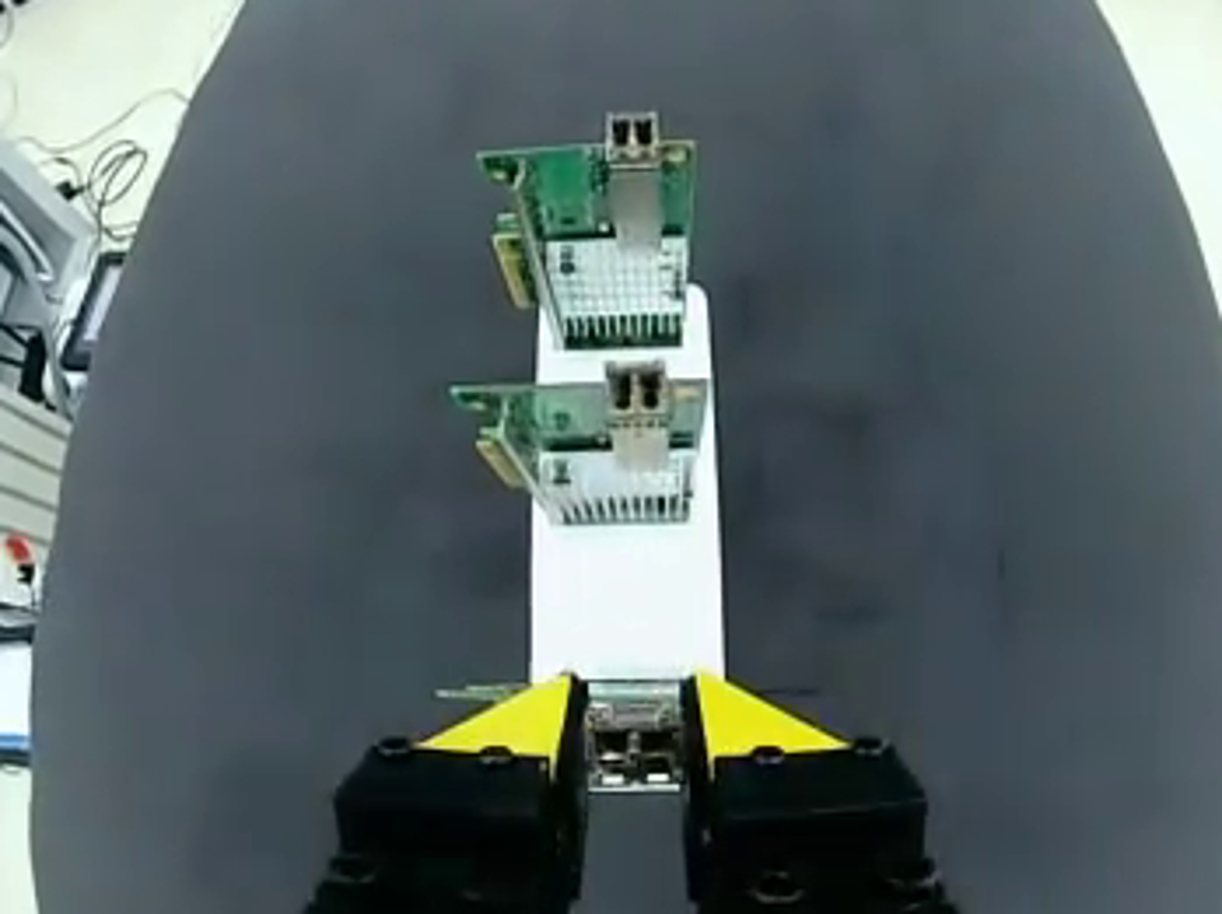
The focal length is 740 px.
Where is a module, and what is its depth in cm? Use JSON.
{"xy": [596, 236], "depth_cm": 24.7}
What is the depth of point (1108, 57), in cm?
41.7
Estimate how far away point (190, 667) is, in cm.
29.4
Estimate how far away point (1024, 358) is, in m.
0.34
